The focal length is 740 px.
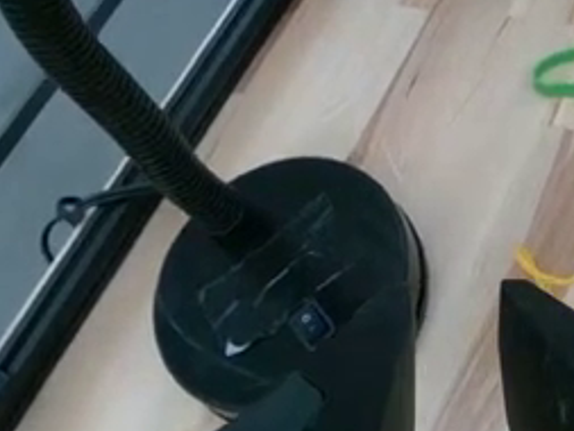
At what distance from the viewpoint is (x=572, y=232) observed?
12.13 inches

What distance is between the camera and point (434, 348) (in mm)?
312

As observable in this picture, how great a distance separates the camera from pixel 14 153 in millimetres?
1879

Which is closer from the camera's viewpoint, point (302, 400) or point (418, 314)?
point (302, 400)

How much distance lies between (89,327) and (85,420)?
1.91 inches

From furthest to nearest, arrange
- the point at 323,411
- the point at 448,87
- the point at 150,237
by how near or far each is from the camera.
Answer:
the point at 150,237 → the point at 448,87 → the point at 323,411

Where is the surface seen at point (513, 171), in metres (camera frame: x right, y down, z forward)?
(0.107, -0.021, 0.335)

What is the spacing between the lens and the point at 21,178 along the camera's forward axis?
182.4 centimetres

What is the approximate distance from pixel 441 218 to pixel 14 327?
0.224 m

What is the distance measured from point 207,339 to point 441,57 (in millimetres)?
190

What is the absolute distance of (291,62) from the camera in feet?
1.419

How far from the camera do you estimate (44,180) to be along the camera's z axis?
178.5 centimetres

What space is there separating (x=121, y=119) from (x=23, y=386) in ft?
0.555

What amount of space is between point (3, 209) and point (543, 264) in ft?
5.474

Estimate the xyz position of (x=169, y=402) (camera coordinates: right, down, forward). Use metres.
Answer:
(-0.053, 0.087, 0.358)

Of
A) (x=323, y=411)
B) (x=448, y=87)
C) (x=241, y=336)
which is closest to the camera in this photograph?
(x=323, y=411)

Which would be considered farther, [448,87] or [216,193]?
[448,87]

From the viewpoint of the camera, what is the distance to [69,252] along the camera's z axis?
0.408 m

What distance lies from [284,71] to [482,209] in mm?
156

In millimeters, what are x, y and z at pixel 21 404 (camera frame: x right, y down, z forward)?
(-129, 93, 389)

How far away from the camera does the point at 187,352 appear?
1.073 ft

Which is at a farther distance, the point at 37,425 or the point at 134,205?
the point at 134,205

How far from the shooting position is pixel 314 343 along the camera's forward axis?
0.304 metres
